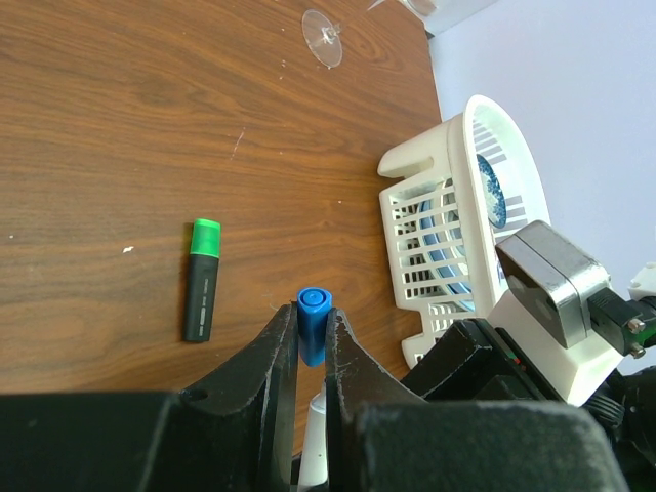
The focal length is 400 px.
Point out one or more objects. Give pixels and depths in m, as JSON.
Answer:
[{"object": "black marker", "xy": [201, 282], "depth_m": 0.340}, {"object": "blue cap", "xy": [313, 308], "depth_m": 0.133}]

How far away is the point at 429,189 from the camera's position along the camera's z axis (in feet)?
1.72

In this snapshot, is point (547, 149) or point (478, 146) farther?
point (547, 149)

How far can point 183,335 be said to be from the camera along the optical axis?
1.083ft

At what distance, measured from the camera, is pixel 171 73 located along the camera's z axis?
1.211 feet

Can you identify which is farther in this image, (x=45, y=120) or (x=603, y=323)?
(x=45, y=120)

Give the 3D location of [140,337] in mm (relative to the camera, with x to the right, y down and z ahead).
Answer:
(-151, 69, 309)

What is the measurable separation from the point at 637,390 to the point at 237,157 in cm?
36.8

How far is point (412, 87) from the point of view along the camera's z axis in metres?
0.74

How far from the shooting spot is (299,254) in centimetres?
45.3

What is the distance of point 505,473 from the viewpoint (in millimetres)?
30

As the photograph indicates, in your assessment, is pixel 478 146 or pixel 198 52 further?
pixel 478 146

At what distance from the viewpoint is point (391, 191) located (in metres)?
0.56

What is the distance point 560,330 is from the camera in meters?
0.16

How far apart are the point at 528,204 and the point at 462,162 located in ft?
0.99

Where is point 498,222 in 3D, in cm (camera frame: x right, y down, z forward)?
(25.7, -4.2, 62.3)

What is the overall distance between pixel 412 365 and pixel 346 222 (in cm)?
21.5

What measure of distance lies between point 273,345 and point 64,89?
308mm
